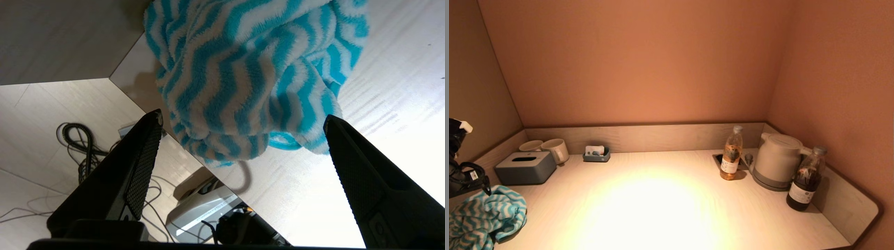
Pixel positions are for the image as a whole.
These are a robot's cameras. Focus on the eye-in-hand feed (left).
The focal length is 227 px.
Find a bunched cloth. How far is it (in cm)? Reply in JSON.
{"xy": [250, 69], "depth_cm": 13.2}
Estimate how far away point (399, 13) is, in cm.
22.3
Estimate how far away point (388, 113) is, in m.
0.25
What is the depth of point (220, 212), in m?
0.90
